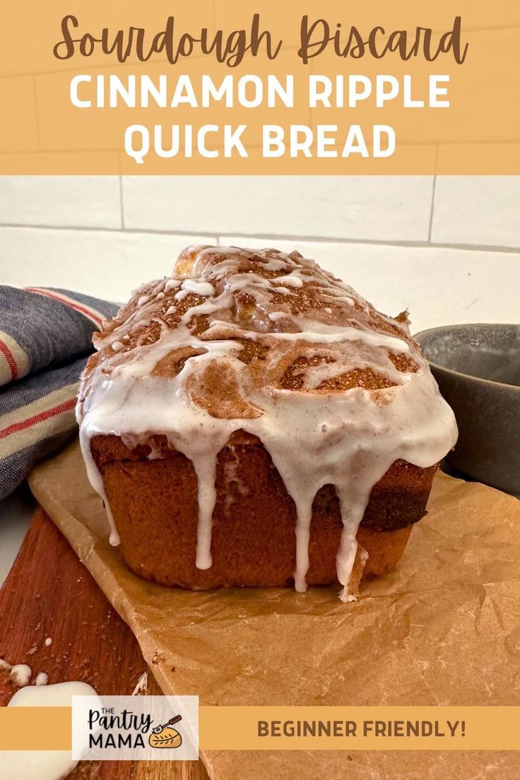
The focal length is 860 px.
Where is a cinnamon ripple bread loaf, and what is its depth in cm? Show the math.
Location: (258, 424)
Opposite edges: (87, 368), (429, 487)
Apparent size = √((429 - 87)² + (487 - 368)²) = 362 px
True size ≈ 11.5 cm
Distance from the camera = focal length · true size / apparent size = 860 · 11.5 / 362 = 27.3 cm
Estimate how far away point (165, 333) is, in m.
0.28
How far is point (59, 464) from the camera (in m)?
0.35
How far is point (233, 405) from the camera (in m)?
0.26
